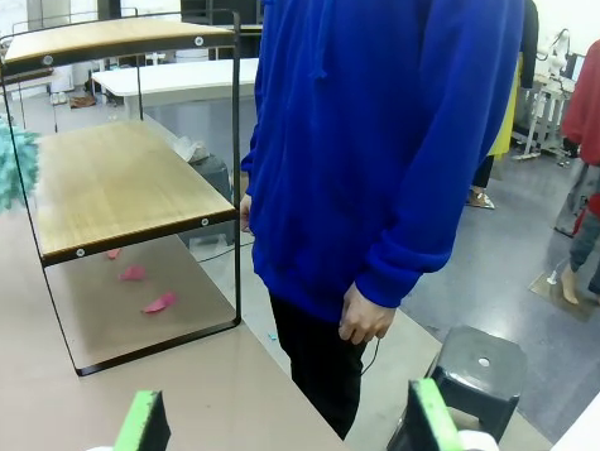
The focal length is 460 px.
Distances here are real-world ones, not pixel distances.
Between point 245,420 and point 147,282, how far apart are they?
0.276 metres

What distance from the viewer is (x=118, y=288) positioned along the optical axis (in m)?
0.596

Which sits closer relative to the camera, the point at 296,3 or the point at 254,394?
the point at 254,394

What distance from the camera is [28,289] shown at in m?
0.572

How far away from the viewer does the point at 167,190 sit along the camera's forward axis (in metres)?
0.502

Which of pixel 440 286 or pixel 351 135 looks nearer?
pixel 351 135

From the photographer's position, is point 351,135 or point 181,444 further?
point 351,135

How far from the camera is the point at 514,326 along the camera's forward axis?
5.901 ft

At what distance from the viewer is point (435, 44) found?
0.495 metres

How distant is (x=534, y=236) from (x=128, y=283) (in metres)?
2.570

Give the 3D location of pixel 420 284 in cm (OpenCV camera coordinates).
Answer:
(55.5, 26.6, 204.0)

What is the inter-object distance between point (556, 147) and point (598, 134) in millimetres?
2979

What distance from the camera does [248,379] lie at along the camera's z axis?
0.477 metres

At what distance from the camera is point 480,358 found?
44.83 inches

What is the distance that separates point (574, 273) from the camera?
197.5 cm

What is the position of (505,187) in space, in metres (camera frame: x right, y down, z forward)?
(1.556, -0.307, 3.209)

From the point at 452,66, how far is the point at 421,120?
8.5 centimetres
